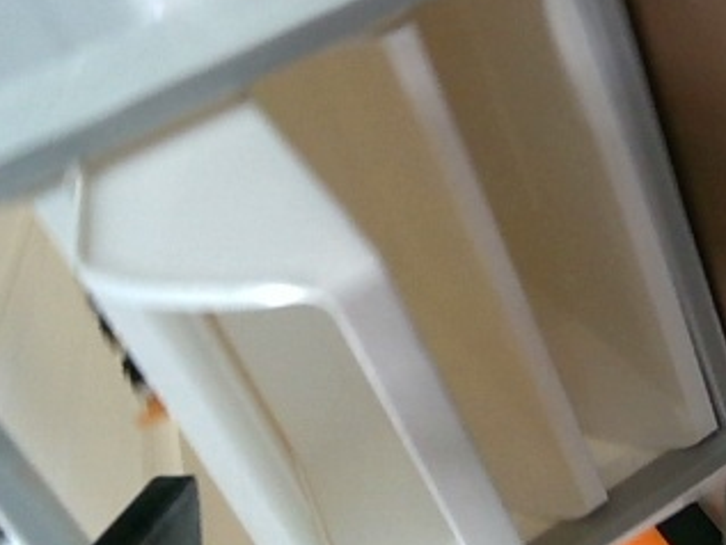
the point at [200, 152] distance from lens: 0.289 metres
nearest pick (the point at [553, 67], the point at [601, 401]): the point at [553, 67]
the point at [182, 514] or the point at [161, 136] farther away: the point at [161, 136]
